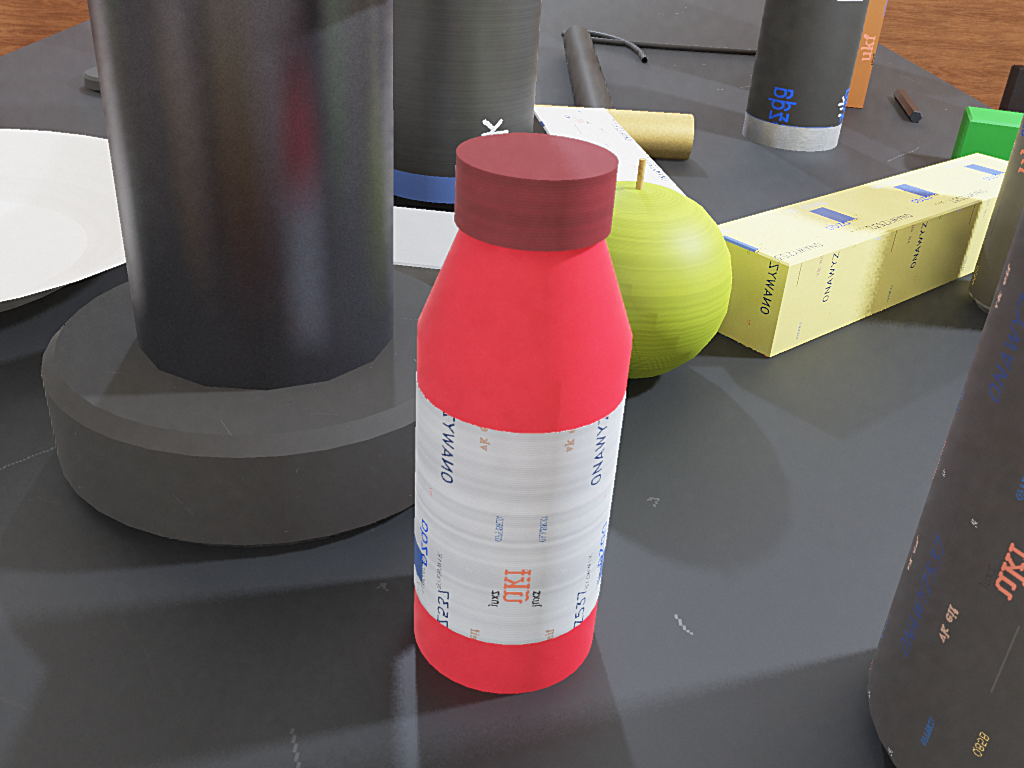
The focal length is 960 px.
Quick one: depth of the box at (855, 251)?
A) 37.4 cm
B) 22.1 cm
A) 37.4 cm
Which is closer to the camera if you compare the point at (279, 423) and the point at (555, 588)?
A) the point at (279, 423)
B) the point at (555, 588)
B) the point at (555, 588)
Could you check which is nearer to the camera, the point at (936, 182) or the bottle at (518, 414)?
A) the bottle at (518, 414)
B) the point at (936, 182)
A) the bottle at (518, 414)
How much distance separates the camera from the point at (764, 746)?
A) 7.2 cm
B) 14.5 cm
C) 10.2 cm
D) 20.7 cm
D) 20.7 cm
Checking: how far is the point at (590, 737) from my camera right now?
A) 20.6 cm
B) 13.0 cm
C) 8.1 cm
A) 20.6 cm
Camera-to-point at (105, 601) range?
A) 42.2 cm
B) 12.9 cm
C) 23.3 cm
C) 23.3 cm
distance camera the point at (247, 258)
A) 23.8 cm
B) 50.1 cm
A) 23.8 cm
